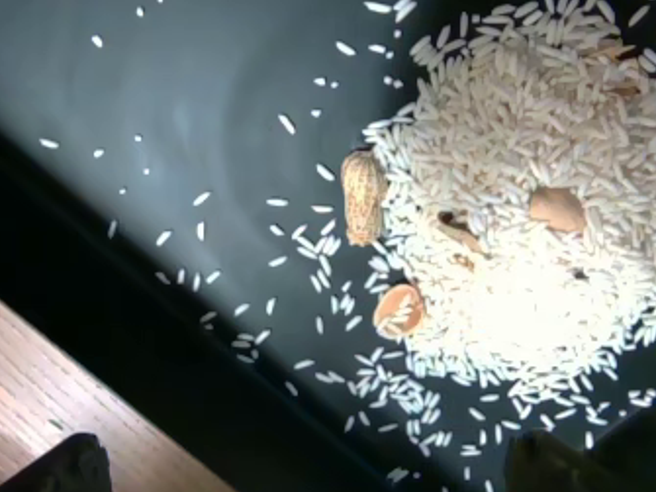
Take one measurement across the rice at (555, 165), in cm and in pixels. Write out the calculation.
Physical size ≈ 11.3 cm
Edges: (536, 2), (581, 374)
Size in the image = sqrt((581 - 536)^2 + (374 - 2)^2) = 375 px
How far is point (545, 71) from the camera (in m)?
0.17
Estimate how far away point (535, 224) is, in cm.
17.7
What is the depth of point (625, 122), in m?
0.17
